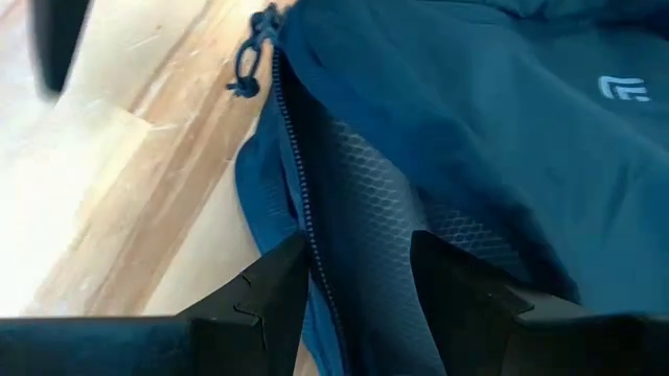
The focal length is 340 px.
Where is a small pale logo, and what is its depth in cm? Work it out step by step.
Location: (625, 89)
Endpoints: (599, 87), (646, 90)
Size in pixels = √((646 - 599)² + (90 - 87)²) = 47 px
True size ≈ 3.1 cm
Distance from the camera = focal length × true size / size in pixels = 340 × 3.1 / 47 = 22.4 cm
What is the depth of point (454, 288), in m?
0.077
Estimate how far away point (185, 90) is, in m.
0.190
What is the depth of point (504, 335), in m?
0.059
